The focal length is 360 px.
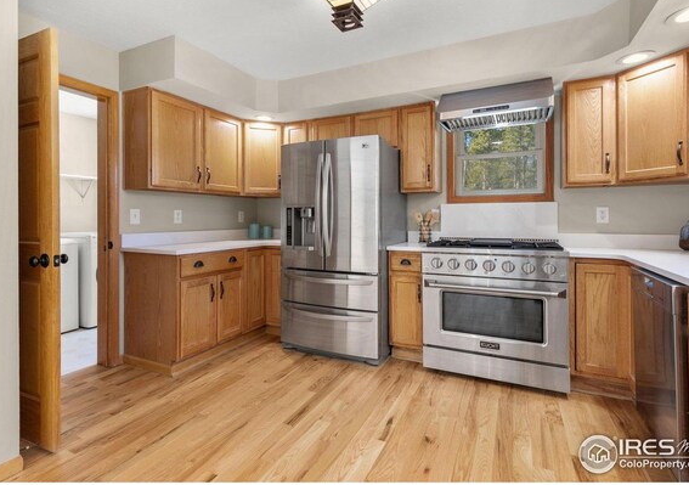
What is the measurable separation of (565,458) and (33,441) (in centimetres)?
258

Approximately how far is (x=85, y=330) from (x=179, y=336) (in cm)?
180

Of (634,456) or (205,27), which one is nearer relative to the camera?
(634,456)

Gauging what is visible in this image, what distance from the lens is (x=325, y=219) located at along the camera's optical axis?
118 inches

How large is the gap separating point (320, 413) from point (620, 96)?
2.87 metres

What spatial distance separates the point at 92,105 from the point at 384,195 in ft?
11.7

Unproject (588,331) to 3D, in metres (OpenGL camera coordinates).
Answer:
(1.58, -0.57, -2.38)

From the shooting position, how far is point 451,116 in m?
2.76

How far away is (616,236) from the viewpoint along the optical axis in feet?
9.05

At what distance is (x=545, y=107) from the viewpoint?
2537 millimetres

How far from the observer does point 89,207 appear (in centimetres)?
447

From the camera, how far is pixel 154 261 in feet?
9.01

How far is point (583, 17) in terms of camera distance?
2.39m

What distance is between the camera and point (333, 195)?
296 centimetres

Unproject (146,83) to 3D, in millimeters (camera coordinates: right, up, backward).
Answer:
(-1518, 1221, -2729)

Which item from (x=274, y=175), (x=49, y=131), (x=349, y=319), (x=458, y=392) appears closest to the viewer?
(x=49, y=131)

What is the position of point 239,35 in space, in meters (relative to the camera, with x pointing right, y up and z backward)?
(-0.78, 1.53, -2.64)

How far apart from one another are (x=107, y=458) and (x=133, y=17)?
262 cm

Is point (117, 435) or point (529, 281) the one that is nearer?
point (117, 435)

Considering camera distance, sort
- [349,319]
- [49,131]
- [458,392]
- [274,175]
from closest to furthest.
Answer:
[49,131]
[458,392]
[349,319]
[274,175]

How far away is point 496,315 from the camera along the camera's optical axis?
2.55 m

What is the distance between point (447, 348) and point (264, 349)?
1.58 meters

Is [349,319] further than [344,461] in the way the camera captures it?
Yes
